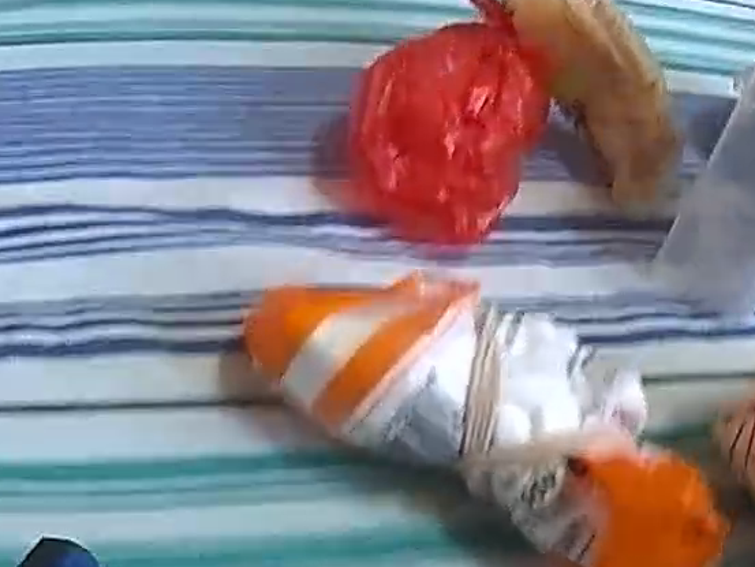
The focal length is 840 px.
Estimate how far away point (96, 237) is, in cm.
20.8
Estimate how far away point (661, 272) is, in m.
0.235
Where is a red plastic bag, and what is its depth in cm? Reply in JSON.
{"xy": [447, 112], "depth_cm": 21.4}
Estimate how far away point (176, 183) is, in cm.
22.6
